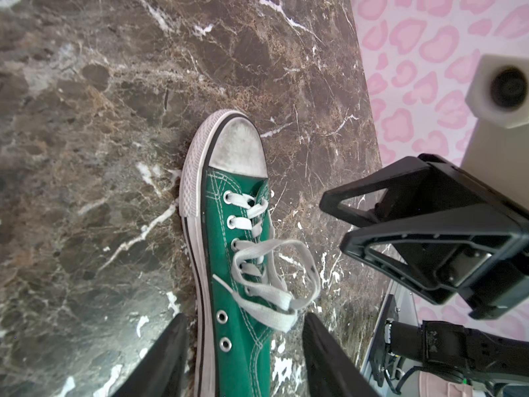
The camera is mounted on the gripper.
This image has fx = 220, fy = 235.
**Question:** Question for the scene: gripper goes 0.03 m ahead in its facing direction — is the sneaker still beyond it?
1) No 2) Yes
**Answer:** 2)

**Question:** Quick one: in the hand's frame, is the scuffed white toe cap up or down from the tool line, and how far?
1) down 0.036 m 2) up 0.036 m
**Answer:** 2)

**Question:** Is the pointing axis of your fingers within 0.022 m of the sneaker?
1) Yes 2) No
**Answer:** 2)

